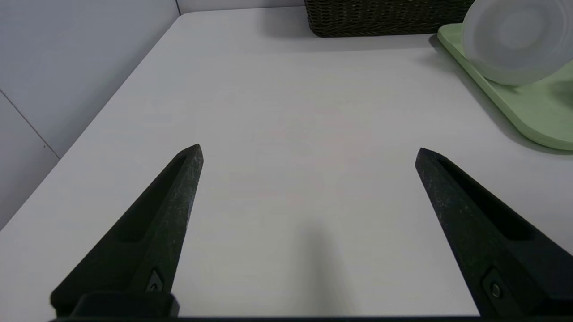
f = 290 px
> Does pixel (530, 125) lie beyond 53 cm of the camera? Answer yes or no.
no
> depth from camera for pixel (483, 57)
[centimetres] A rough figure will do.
~32 cm
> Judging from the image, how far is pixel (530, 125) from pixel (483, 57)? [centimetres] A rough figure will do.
~11 cm
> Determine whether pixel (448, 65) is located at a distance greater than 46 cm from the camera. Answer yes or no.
no
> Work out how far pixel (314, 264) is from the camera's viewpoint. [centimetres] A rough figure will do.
~18 cm
